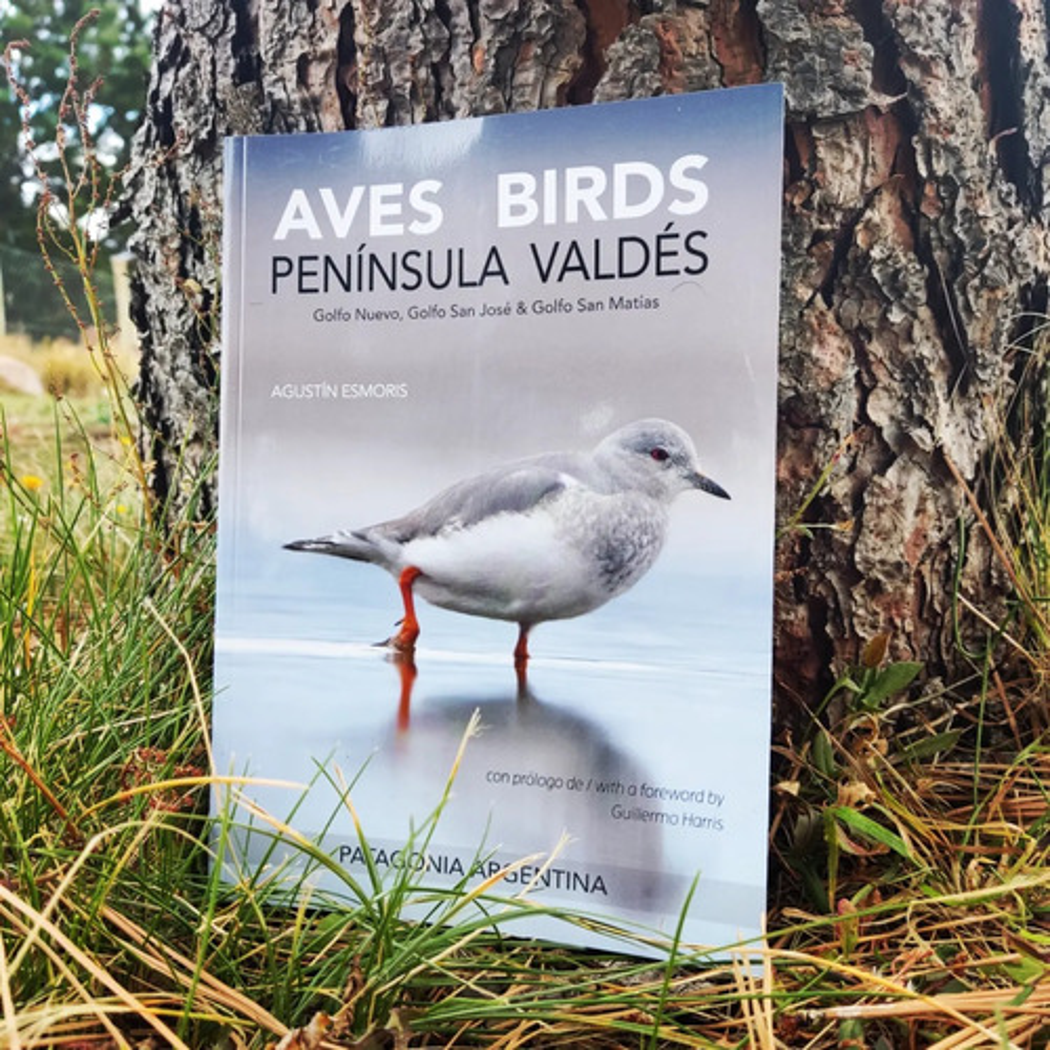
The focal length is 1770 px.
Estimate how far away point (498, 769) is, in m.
0.470
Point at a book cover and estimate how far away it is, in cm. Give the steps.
Location: (511, 502)
Endpoints: (498, 118), (517, 931)
Size in pixels = sqrt((517 - 498)**2 + (931 - 118)**2) = 813 px
Physical size ~ 21.5 cm
Distance from the camera = focal length * physical size / size in pixels = 1770 * 21.5 / 813 = 46.8 cm
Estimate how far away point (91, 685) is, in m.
0.504
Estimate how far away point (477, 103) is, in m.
0.481
